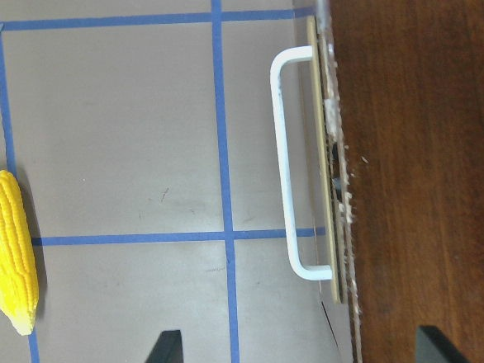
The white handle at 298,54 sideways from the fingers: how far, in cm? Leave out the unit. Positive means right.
0.9

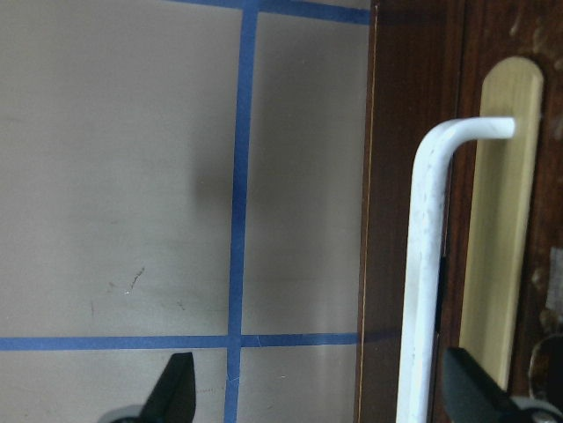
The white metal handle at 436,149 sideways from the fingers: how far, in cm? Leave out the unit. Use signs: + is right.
4.1

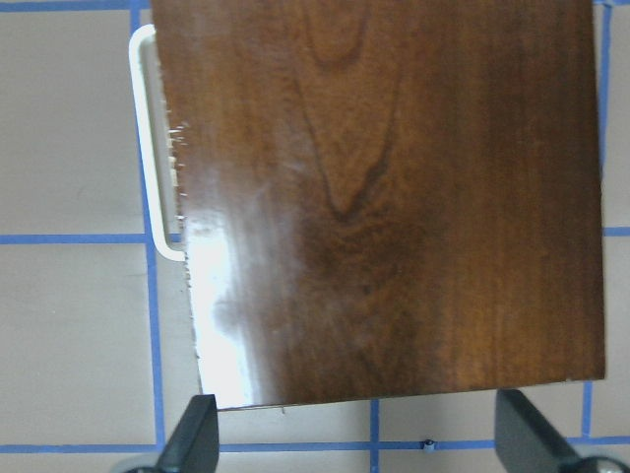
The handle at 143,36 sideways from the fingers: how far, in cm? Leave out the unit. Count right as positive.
-13.6

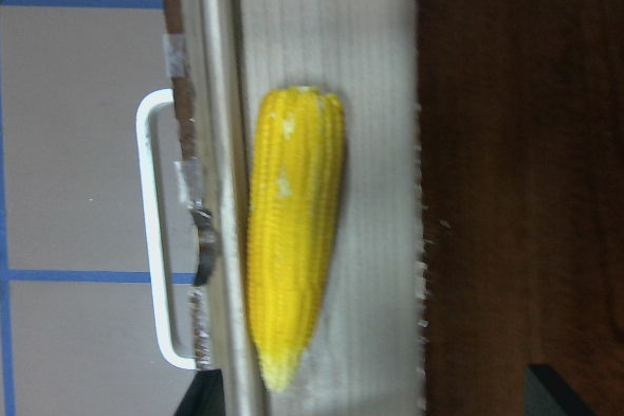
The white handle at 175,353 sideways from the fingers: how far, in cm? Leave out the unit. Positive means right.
-16.0

